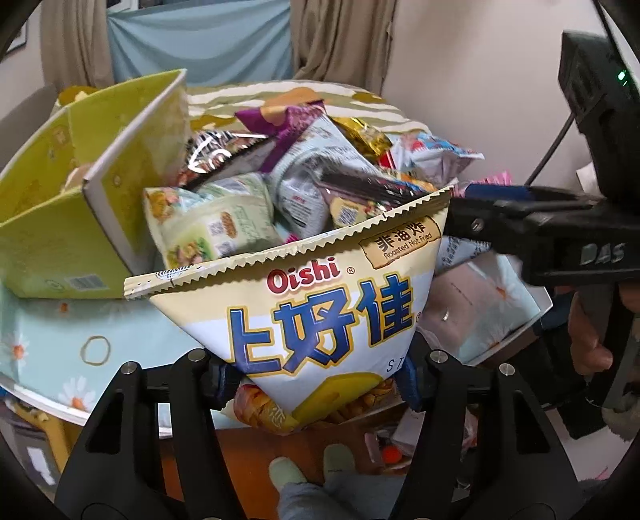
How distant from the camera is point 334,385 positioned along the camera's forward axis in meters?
0.068

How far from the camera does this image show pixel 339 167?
7.73 inches

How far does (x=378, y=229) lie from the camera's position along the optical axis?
7.6 cm

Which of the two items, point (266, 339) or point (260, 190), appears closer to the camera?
point (266, 339)

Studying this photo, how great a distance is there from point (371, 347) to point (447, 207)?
0.061 meters

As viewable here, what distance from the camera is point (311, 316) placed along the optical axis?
0.219ft

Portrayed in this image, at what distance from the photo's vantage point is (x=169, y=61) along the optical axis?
38.20 inches

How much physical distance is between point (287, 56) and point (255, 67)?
0.697 ft

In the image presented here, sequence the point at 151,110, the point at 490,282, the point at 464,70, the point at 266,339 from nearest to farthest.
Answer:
1. the point at 266,339
2. the point at 151,110
3. the point at 490,282
4. the point at 464,70

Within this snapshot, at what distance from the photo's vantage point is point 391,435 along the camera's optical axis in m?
0.579

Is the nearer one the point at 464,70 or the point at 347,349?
the point at 347,349

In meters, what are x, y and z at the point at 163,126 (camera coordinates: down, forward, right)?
(-0.125, 0.197, -0.163)

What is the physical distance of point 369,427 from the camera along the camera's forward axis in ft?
2.177

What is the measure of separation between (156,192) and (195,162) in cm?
5.1

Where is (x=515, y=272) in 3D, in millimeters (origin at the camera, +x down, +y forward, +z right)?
(32, 225, 235)

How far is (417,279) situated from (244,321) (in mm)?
54

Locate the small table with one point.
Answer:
[60, 340]

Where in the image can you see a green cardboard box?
(80,192)

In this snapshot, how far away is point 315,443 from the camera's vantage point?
2.011 feet
